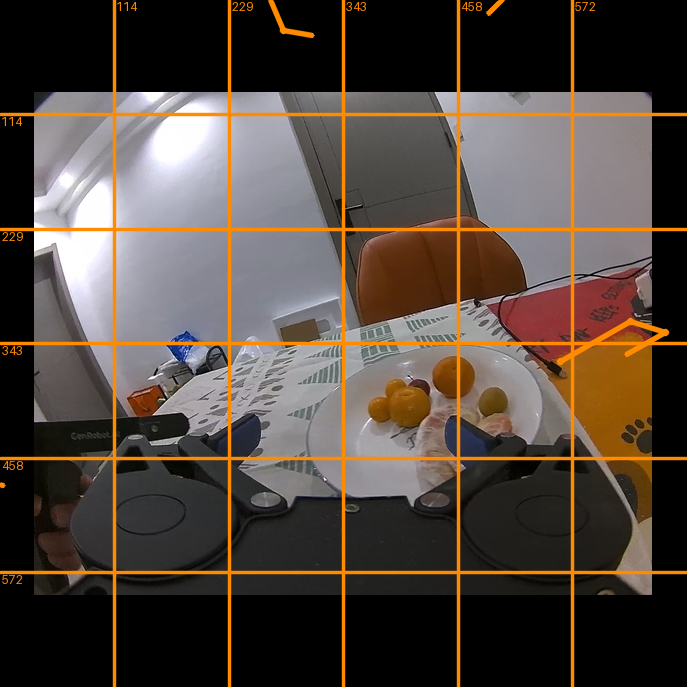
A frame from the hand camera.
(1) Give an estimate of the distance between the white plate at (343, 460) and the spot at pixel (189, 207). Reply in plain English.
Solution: Straight-line distance, the white plate at (343, 460) to the spot at pixel (189, 207): 1.99 m.
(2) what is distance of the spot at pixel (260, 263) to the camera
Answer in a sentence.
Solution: Seen from the camera, the spot at pixel (260, 263) lies at a depth of 1.70 m.
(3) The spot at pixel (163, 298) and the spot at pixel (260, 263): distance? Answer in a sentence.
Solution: The 3D distance between the spot at pixel (163, 298) and the spot at pixel (260, 263) comes to 0.86 m.
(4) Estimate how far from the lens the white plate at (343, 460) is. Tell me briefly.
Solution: The depth of the white plate at (343, 460) is 0.23 m.
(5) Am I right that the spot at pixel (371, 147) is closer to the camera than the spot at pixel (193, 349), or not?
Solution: Yes
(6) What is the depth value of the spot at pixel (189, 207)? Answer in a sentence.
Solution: The distance from the camera to the spot at pixel (189, 207) comes out to 1.55 m.
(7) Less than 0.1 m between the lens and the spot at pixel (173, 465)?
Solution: Yes
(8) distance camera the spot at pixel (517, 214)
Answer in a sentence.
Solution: In camera coordinates, the spot at pixel (517, 214) has a depth of 1.03 m.
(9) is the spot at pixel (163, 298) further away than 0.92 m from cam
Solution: Yes
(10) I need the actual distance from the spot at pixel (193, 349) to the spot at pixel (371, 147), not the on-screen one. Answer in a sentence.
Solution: Measured point to point, the spot at pixel (193, 349) and the spot at pixel (371, 147) are 1.76 m apart.
